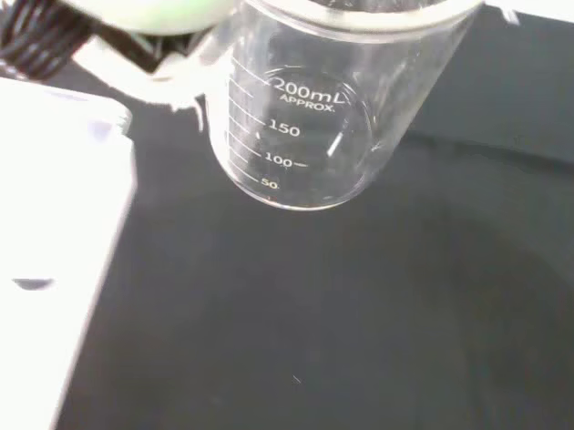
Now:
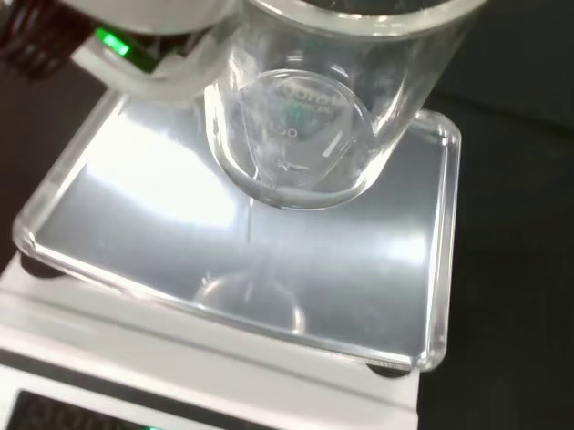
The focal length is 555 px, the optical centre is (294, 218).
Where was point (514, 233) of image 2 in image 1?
[217, 192]
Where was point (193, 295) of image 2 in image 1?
out of view
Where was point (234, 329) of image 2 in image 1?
out of view
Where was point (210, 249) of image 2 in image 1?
out of view
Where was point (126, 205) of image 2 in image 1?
out of view
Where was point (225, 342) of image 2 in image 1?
out of view
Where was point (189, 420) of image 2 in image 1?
out of view
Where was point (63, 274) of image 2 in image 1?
out of view
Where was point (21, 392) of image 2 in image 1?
out of view
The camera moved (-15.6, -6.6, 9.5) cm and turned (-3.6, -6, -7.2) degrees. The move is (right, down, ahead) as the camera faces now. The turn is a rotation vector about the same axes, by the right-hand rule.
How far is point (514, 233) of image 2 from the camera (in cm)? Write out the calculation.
Match in image 1: (217, 192)
Lens distortion: small
With the camera's turn undone = (217, 192) rotated by (3.6, 6, 7.2) degrees = (281, 152)
Shift in x = 281 − 514 = -233 px
Pixels from centre = 281 − 294 = -13 px
Depth = (focal length × move right − pixels from centre × move ahead) ÷ shift = (555 × (-15.6) − (-13) × 9.5) ÷ (-233) = (-8658 − (-123.5)) ÷ (-233) = -8534.5 ÷ (-233) = 36.6 cm
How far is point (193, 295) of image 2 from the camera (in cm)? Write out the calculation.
Match in image 1: out of view, so can't triangulate
Depth ≈ 23.4 cm
